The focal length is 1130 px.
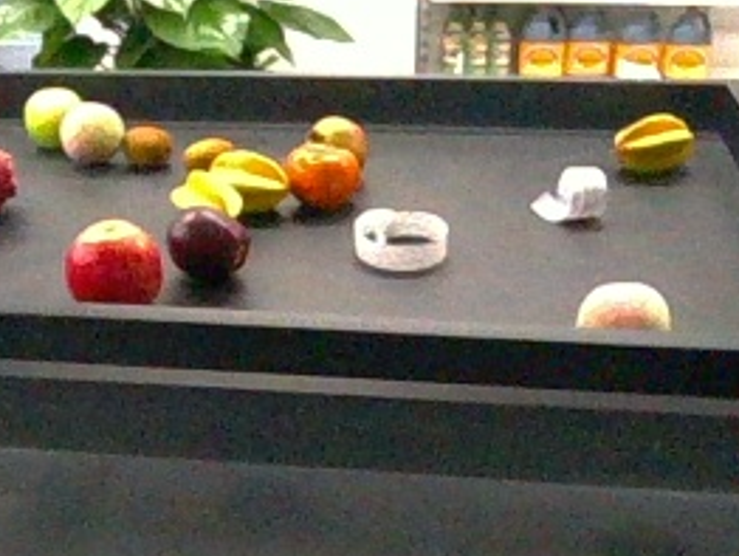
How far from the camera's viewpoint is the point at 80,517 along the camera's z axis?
2.603 ft

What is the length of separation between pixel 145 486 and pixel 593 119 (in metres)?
0.924

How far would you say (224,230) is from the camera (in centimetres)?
111.6

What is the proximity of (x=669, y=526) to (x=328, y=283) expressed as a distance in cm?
45.6

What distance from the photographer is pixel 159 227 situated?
4.067 ft

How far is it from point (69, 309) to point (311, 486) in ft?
0.872

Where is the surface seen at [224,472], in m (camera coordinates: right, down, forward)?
(-0.111, 0.148, 0.841)

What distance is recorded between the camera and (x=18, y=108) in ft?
5.273

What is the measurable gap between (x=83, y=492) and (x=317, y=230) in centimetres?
50.1

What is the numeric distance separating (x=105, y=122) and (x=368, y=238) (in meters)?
0.434

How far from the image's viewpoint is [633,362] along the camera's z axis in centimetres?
90.3

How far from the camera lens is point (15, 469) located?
842mm

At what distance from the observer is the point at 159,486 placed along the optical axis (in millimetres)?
827

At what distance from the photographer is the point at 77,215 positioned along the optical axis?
4.186ft

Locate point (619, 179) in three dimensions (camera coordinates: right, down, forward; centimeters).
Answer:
(29.3, -11.5, 137.0)

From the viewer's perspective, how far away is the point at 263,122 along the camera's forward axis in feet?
5.133

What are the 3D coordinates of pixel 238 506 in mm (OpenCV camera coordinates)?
(-96, 167, 808)

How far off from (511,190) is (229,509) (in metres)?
0.661
